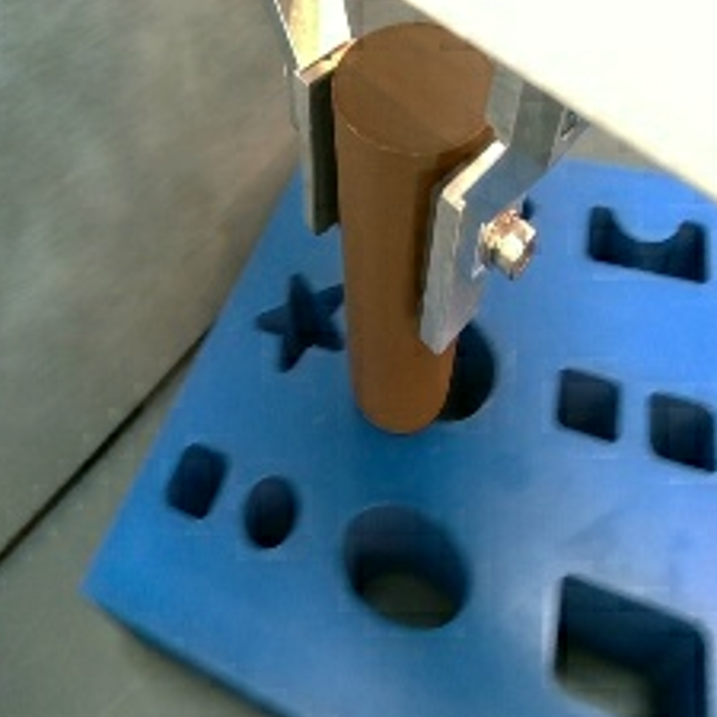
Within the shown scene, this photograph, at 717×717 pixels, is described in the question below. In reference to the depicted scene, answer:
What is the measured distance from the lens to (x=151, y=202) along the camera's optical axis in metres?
0.28

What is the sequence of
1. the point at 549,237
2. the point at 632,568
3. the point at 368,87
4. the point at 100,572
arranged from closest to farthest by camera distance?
the point at 368,87
the point at 632,568
the point at 100,572
the point at 549,237

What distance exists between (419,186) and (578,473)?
0.338 feet

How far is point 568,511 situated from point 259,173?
234mm

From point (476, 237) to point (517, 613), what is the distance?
0.09 metres

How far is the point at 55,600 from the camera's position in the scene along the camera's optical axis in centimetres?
22.9

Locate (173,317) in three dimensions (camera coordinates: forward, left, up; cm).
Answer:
(28.4, 10.6, 1.8)

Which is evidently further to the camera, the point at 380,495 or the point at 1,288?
the point at 1,288

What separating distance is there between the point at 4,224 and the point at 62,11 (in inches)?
3.64

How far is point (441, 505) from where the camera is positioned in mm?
178

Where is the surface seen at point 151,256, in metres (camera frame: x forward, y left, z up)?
(0.279, 0.117, 0.043)

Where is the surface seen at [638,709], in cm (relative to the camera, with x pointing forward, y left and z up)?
(18.2, -10.3, -9.7)

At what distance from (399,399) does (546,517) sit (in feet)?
0.19

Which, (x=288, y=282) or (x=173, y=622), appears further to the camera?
(x=288, y=282)

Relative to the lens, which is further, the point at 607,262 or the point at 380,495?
the point at 607,262

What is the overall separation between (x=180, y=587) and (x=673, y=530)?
0.553 feet

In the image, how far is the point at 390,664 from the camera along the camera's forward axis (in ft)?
0.51

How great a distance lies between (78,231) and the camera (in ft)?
0.86

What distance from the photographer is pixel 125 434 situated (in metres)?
0.27

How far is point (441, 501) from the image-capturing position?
0.587 feet

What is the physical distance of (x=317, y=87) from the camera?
0.14m

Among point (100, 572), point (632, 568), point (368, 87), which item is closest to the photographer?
point (368, 87)

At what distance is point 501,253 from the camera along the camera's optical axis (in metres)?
0.12
